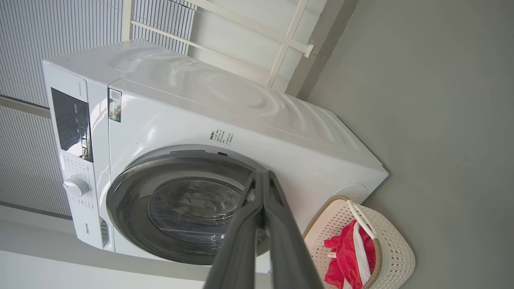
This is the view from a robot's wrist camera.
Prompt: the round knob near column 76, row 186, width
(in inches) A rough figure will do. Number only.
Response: 2

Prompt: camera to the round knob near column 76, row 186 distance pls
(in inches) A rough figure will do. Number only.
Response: 19

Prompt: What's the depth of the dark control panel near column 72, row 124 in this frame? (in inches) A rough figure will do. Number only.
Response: 16

